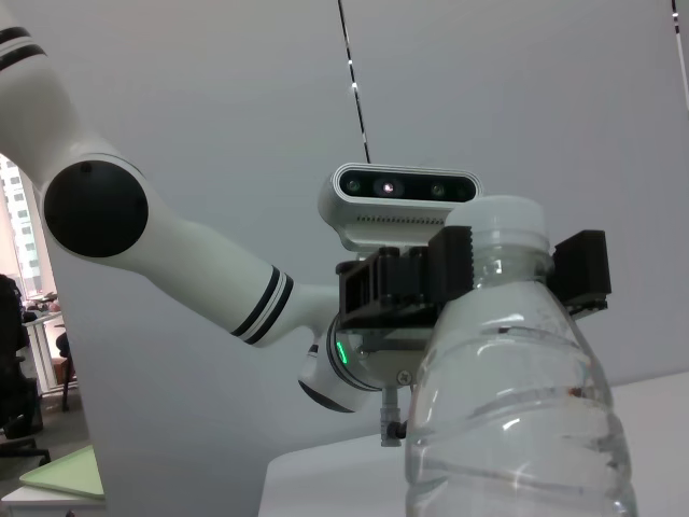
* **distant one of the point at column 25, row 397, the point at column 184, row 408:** The point at column 25, row 397.
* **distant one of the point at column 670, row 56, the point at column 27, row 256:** The point at column 27, row 256.
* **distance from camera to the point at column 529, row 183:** 830 mm.
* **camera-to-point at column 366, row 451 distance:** 760 mm.
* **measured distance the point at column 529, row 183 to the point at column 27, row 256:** 4606 mm.
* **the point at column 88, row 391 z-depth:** 805 mm.
